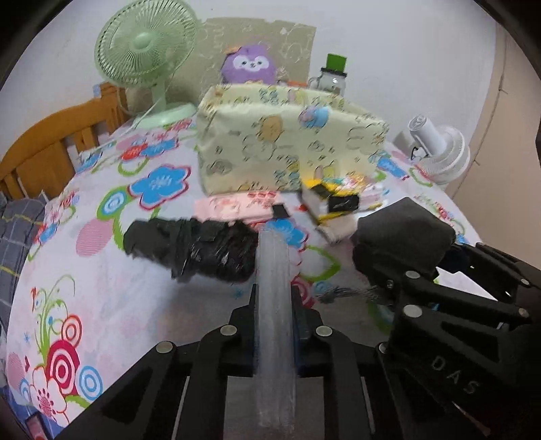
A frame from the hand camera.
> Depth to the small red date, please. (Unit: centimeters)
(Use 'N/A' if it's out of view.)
N/A
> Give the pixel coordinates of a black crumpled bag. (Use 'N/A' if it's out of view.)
(200, 247)
